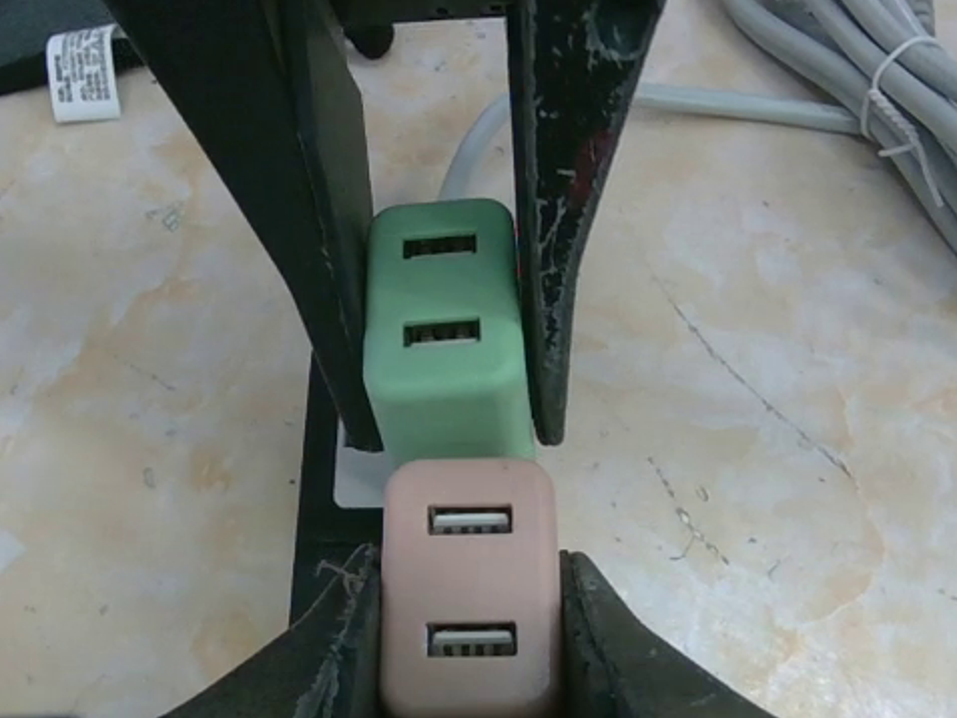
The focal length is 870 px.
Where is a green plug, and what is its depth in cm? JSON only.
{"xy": [446, 351], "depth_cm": 13.5}
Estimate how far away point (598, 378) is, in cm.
22.8
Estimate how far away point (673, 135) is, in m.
0.268
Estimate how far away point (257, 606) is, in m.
0.201
